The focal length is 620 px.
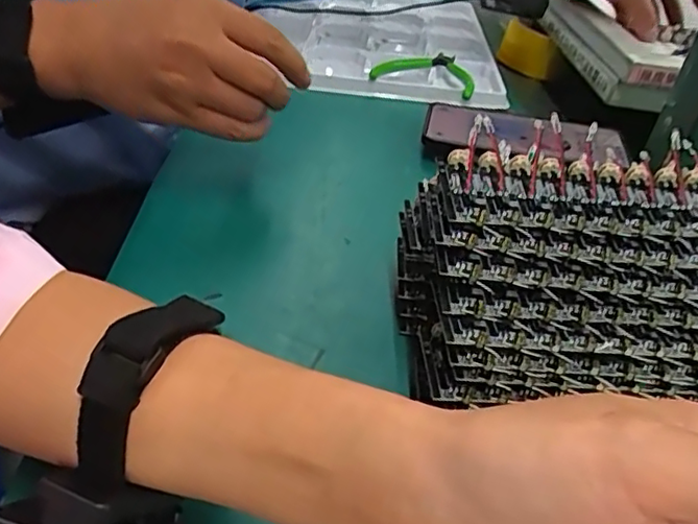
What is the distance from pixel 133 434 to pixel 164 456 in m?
0.01

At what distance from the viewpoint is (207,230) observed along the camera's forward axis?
1.469 feet

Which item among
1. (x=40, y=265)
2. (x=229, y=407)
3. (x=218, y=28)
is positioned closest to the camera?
(x=229, y=407)

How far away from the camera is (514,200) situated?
0.947 feet

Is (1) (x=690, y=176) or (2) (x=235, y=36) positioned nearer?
(1) (x=690, y=176)

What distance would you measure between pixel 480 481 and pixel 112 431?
128 mm

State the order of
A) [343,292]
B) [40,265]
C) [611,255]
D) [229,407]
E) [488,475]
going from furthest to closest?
[343,292] → [611,255] → [40,265] → [229,407] → [488,475]

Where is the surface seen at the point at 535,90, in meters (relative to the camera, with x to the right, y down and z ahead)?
(0.224, -0.206, 0.747)

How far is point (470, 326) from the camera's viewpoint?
10.38 inches

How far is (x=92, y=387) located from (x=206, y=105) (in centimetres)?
22.7

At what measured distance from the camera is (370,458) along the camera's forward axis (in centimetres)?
15.4

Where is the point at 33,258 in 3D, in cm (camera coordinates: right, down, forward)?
(-12.9, -0.2, 25.4)

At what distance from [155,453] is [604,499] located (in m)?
0.13

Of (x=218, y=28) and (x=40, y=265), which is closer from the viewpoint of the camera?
(x=40, y=265)

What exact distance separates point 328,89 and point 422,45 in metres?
0.21

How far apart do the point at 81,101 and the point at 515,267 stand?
0.942 ft

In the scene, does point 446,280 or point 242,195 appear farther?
point 242,195

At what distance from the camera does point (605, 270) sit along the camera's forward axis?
280 millimetres

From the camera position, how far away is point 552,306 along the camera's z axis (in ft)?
0.90

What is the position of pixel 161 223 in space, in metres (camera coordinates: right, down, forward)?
(-0.138, -0.028, 0.455)

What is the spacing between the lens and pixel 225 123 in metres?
0.39

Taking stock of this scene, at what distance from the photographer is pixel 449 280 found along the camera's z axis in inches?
10.80

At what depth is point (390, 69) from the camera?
2.069 feet
